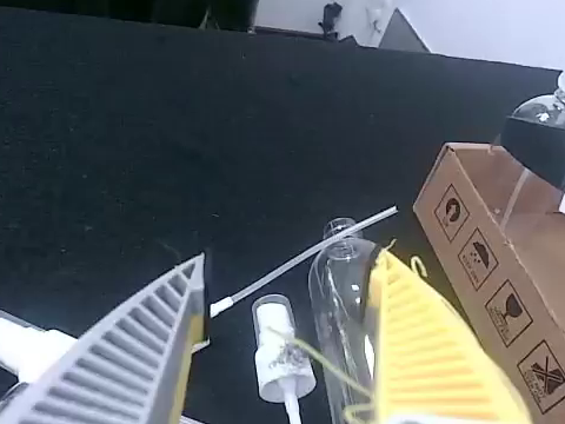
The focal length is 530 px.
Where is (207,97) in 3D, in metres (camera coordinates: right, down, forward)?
(-0.057, -0.088, 0.404)

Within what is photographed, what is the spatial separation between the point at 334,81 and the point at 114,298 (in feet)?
0.94

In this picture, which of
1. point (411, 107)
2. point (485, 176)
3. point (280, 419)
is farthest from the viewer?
point (411, 107)

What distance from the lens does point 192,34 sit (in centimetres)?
47.6

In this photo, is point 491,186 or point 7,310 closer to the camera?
point 7,310

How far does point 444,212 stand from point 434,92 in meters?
0.20

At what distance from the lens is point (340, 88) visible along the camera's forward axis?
0.46 m

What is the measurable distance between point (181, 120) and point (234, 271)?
13.8 cm

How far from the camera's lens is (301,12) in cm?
172.4

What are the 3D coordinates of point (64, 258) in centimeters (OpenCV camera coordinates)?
(-11.0, 2.3, 26.8)

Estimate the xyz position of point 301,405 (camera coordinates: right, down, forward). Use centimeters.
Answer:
(0.9, 8.7, 24.6)

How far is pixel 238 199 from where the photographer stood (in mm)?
326

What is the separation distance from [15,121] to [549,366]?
32.9 centimetres

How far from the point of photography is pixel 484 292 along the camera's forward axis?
0.30 metres

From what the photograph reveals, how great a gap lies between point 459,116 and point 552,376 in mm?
267

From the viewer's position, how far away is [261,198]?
331mm

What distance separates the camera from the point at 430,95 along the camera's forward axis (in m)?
0.48

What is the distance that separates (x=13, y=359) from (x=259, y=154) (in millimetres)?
199

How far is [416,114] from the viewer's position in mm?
451

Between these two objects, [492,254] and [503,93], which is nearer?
[492,254]

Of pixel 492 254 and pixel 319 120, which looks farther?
pixel 319 120

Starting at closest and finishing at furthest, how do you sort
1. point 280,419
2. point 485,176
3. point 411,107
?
point 280,419 < point 485,176 < point 411,107

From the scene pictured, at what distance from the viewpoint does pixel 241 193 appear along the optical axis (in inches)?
13.02
